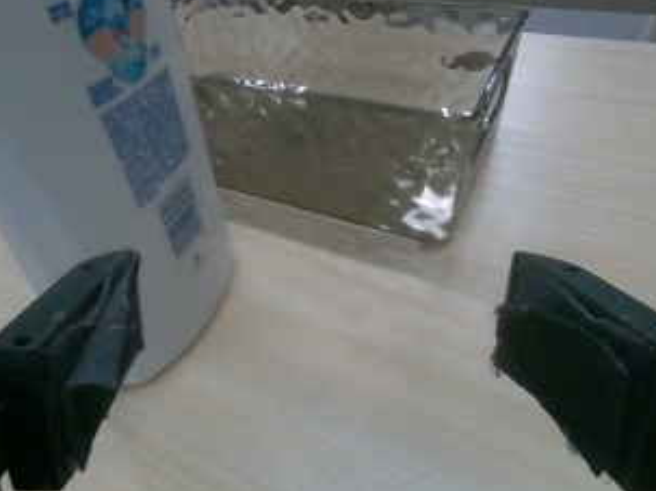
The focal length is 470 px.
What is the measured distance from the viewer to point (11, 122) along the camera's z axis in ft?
0.39

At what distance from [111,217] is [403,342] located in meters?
0.14

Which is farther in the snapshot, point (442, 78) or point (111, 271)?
point (442, 78)

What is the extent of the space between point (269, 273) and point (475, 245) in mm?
112

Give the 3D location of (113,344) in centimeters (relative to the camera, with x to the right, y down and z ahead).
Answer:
(-3.7, 1.7, 7.7)

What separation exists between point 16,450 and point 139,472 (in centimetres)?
12.9

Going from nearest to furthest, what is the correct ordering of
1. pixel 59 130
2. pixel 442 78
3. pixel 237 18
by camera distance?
pixel 59 130 < pixel 442 78 < pixel 237 18

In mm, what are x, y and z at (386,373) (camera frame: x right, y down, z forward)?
(25, 55, 208)

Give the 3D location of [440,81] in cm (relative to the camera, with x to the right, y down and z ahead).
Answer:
(8.1, -12.0, 35.3)

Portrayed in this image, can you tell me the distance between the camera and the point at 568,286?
0.08 metres

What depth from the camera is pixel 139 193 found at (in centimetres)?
15.9

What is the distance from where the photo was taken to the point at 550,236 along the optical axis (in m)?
0.27

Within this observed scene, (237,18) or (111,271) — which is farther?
(237,18)

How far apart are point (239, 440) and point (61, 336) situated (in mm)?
137

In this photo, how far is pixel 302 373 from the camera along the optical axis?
0.681 feet

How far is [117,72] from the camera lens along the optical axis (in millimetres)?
139

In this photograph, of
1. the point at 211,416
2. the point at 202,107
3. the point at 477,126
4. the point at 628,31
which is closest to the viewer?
the point at 211,416

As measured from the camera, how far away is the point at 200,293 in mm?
210

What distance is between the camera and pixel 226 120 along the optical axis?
0.846 feet

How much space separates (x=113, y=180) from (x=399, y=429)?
0.14 metres

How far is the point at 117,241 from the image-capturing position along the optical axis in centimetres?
15.8

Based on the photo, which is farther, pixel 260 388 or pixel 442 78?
pixel 442 78

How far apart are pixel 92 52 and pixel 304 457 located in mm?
159
